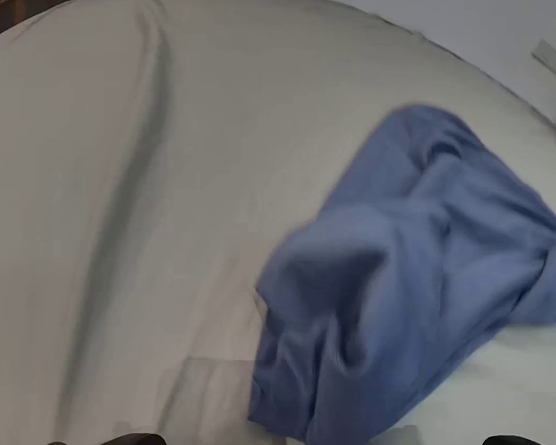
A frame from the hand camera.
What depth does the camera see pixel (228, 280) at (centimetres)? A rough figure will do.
14 cm.
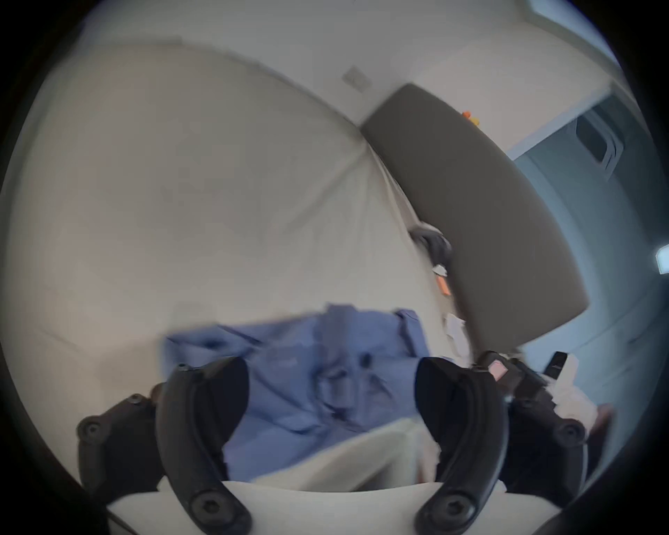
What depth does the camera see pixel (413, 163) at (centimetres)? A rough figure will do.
82 cm.
